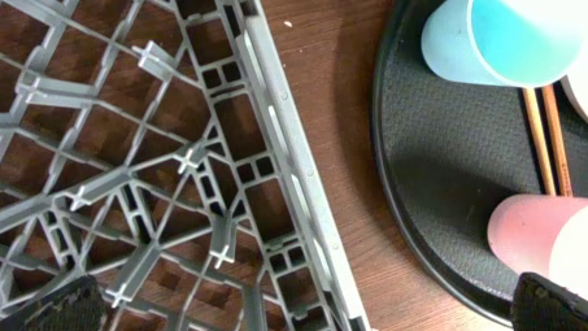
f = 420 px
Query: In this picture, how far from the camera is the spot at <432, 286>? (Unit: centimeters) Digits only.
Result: 33.5
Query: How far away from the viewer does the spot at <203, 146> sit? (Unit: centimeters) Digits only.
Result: 27.9
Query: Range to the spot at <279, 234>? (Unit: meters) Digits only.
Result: 0.309
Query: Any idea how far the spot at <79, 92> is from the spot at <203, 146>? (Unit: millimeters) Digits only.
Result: 78
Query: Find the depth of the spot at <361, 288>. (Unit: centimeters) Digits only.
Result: 32.7
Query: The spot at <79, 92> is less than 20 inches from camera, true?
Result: yes
